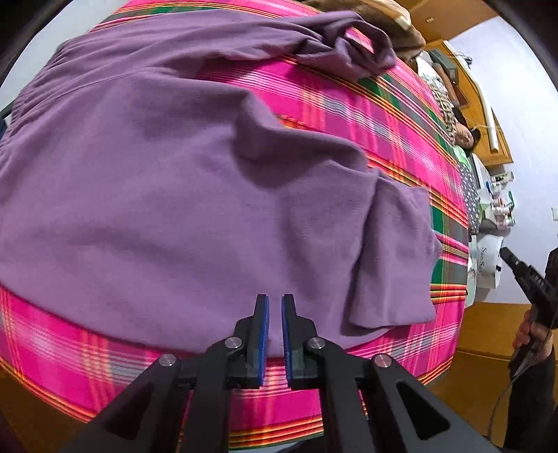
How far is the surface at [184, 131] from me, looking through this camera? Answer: 138 millimeters
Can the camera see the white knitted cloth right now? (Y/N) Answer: N
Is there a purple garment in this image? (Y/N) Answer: Y
